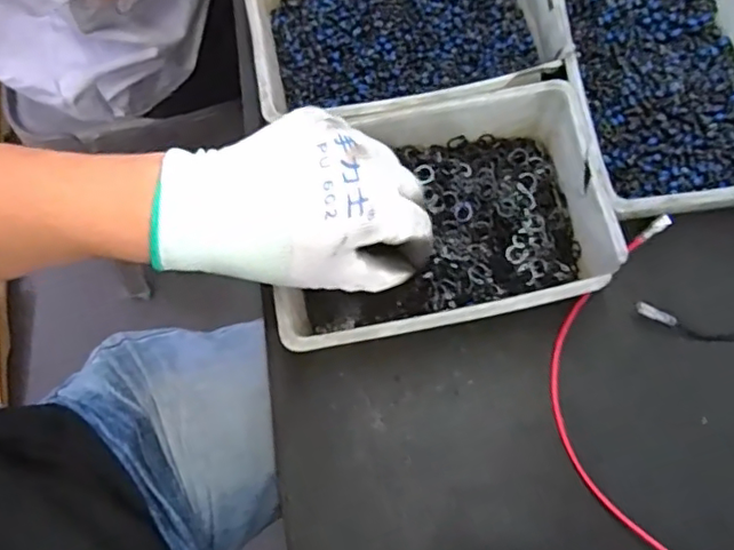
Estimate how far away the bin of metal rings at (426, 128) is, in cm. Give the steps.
Edge pixels: (271, 295), (621, 228)
Physical span ~ 22.4 cm
Apparent span = sqrt((621 - 271)**2 + (295 - 228)**2) = 356 px
Focal length ~ 650 px
Distance = focal length * physical span / apparent span = 650 * 22.4 / 356 = 40.9 cm
